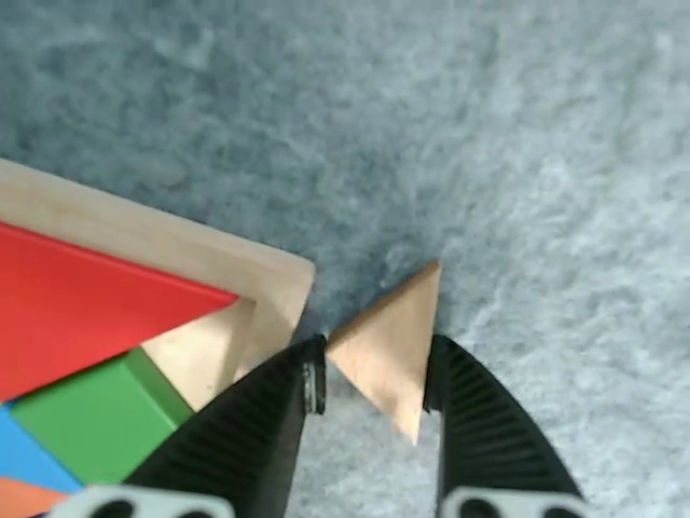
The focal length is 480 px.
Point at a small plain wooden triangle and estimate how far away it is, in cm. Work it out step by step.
Location: (388, 340)
Opposite edges: (329, 339), (429, 353)
Apparent span = sqrt((429 - 329)^2 + (353 - 339)^2) = 101 px
True span ≈ 2.3 cm
Depth = focal length * true span / apparent span = 480 * 2.3 / 101 = 10.9 cm
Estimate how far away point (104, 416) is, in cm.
11.9
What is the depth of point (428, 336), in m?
0.108
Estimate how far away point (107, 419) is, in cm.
12.0
